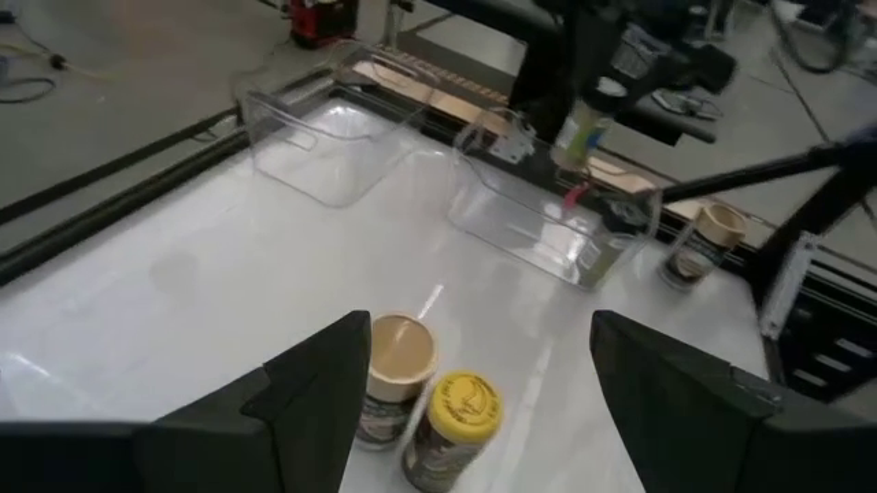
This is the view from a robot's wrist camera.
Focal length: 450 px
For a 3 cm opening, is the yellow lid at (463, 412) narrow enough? no
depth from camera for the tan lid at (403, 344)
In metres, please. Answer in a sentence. From the viewpoint of this photo, the tan lid at (403, 344) is 0.306 m away.
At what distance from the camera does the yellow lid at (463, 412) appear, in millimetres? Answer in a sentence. From where the picture was taken, the yellow lid at (463, 412) is about 281 mm away.
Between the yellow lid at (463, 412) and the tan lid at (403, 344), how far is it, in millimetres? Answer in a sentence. The direct distance between the tan lid at (403, 344) and the yellow lid at (463, 412) works out to 61 mm.
